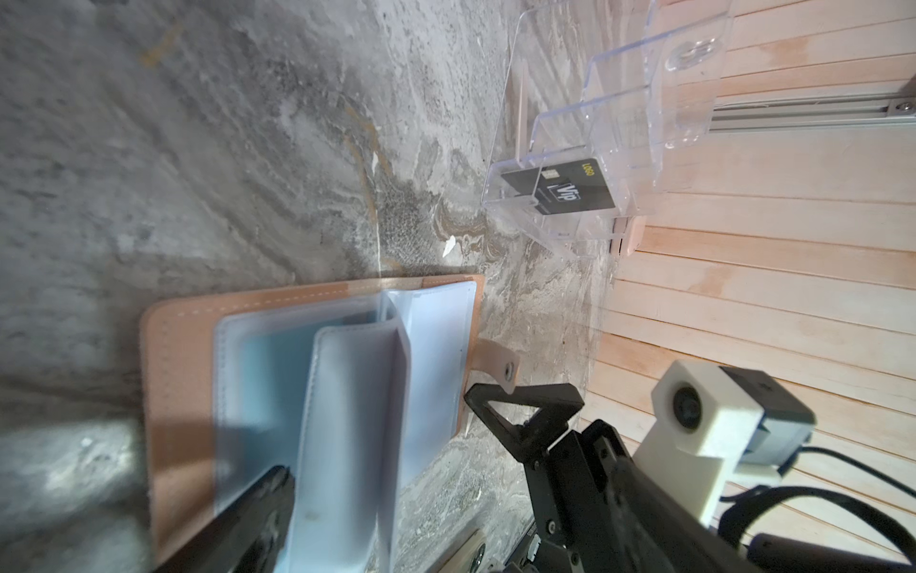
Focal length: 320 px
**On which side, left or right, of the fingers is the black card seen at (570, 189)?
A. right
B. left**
A.

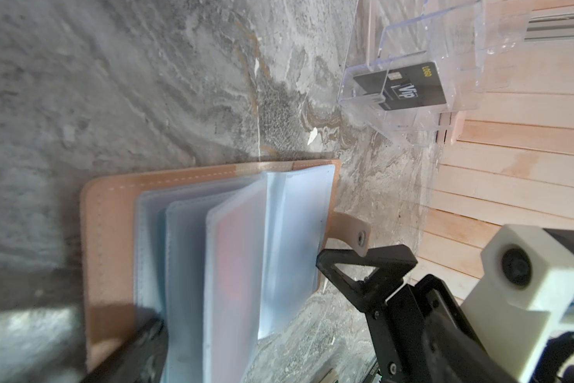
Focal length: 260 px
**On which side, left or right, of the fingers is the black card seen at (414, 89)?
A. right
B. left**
A.

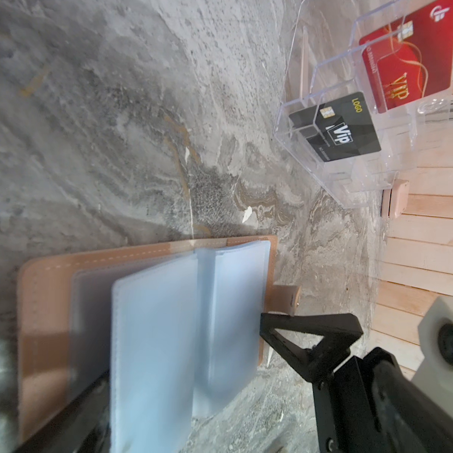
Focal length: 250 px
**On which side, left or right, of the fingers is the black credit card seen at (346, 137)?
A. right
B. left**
A.

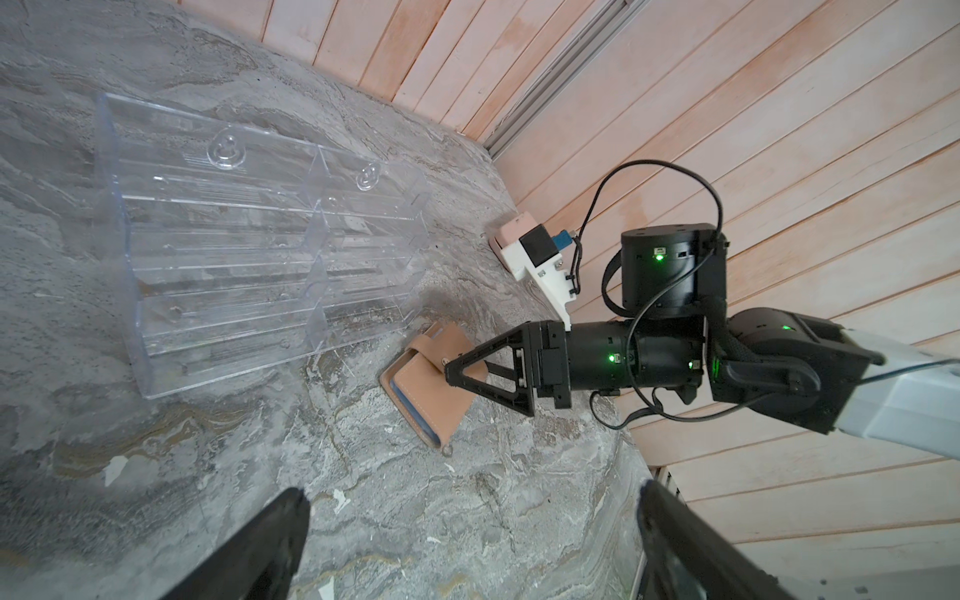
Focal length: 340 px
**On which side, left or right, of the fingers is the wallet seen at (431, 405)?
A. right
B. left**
B.

